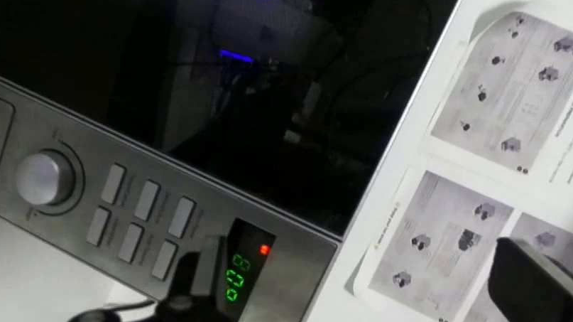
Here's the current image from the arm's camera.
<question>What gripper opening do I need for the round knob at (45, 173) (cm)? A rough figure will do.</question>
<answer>3 centimeters</answer>
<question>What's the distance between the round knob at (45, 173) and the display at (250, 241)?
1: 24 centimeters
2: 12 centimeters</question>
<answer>2</answer>
